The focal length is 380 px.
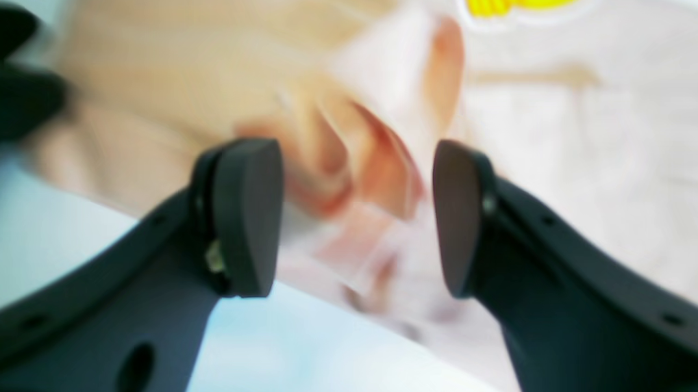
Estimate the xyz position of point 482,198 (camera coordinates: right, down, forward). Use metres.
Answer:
(0.029, 0.000, 0.082)

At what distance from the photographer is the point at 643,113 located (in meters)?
0.190

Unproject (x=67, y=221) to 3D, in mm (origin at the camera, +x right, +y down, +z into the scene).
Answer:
(-173, 16, 232)

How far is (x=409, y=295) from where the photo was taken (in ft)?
0.681

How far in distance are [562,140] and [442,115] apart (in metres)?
0.063

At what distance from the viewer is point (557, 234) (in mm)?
72

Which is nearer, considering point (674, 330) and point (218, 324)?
point (674, 330)

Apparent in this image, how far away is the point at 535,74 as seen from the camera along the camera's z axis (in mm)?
195

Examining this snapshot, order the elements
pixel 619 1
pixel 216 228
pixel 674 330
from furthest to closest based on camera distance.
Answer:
pixel 619 1, pixel 216 228, pixel 674 330

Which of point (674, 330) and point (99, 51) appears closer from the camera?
point (674, 330)

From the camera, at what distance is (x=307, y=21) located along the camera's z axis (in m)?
0.210

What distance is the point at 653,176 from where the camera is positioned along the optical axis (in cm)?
19.0

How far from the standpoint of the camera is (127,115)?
0.735ft

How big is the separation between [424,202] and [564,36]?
11.4 cm

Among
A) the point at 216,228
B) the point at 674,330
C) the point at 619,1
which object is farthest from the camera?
the point at 619,1

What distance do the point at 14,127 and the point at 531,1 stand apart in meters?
0.266

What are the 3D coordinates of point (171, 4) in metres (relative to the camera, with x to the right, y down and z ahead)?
(-0.105, -0.114, 0.220)

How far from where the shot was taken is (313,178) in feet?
0.687

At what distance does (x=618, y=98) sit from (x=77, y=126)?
0.307 meters

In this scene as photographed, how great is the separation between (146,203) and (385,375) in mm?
171

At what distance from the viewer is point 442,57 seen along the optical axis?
0.200 metres

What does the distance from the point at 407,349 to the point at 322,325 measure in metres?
0.049

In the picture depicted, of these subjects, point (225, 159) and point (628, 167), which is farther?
point (628, 167)
